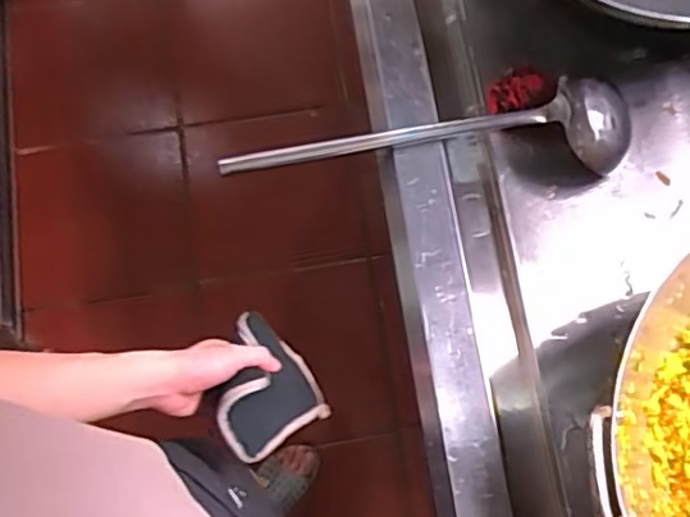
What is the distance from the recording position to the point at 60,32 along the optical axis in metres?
1.889

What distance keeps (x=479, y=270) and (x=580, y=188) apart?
163mm

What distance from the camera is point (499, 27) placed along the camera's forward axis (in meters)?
1.021

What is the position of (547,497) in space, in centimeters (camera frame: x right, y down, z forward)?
(30.4, 35.8, 101.4)

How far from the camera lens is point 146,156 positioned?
1800 mm

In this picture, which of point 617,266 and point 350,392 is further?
point 350,392

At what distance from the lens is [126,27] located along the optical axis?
195.8 centimetres

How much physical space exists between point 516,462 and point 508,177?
0.444m

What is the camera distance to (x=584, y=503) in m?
0.759

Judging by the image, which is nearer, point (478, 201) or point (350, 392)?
point (478, 201)

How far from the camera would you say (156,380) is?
0.682 metres

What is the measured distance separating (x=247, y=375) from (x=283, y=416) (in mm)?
67

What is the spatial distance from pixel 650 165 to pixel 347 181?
0.944 metres

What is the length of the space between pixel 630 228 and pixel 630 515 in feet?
1.254

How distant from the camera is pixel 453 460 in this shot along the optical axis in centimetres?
75.6

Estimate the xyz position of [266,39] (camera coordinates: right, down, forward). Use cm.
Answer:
(-20.4, -59.2, 202.7)

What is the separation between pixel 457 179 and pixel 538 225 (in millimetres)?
119

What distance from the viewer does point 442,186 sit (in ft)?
2.765

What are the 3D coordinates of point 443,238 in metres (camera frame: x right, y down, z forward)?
(0.117, -0.021, 0.824)

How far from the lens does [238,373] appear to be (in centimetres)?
73.5
